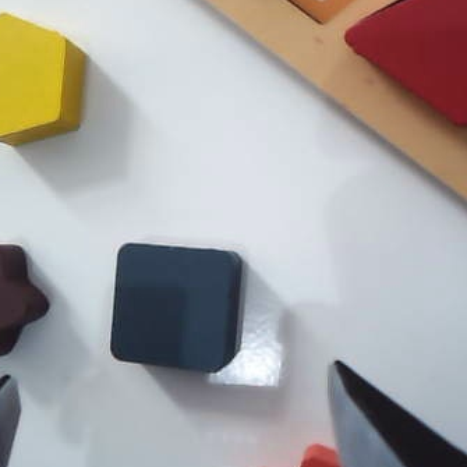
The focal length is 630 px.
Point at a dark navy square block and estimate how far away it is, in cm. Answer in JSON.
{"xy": [177, 296], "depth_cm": 16.1}
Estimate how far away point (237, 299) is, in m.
0.163
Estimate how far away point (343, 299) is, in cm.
16.2
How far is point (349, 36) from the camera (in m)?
0.144
